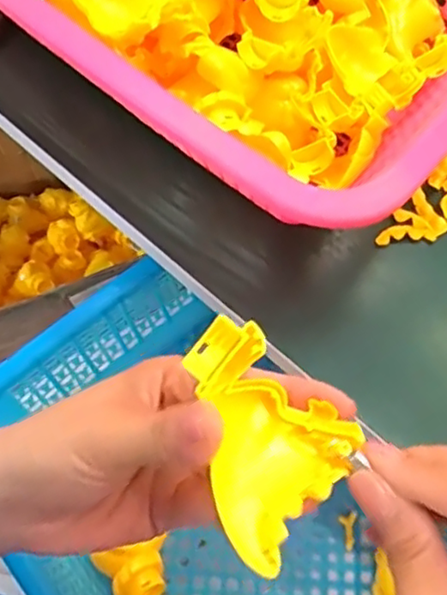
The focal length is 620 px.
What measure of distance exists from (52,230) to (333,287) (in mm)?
582

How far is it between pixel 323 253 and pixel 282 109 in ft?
0.324

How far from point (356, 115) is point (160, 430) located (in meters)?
0.218

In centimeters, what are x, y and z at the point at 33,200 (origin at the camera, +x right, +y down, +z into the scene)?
(-30.3, -15.7, 97.4)

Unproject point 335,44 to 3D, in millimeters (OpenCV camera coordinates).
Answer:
(65, -149, 354)

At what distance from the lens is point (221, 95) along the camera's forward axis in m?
0.323

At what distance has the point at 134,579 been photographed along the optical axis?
1.233 feet

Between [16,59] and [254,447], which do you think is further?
[16,59]

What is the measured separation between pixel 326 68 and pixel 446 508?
0.834 feet

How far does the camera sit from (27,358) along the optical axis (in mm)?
381

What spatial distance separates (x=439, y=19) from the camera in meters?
0.404

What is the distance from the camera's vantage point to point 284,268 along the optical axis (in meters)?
0.410

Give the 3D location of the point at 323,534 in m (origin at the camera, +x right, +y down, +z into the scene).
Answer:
(0.065, 0.154, 0.428)

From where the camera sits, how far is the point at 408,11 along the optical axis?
39.7cm

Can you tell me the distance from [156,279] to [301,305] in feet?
0.327

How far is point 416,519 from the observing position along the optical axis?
0.201 m

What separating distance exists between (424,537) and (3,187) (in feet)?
2.920

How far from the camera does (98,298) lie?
0.391m

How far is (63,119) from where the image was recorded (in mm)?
426
